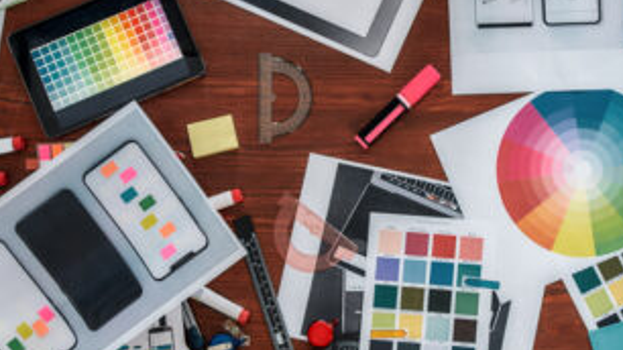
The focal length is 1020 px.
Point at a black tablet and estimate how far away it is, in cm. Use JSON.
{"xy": [104, 55], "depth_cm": 111.0}
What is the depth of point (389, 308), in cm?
110.1
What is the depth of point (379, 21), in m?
1.12
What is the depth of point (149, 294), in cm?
107.0
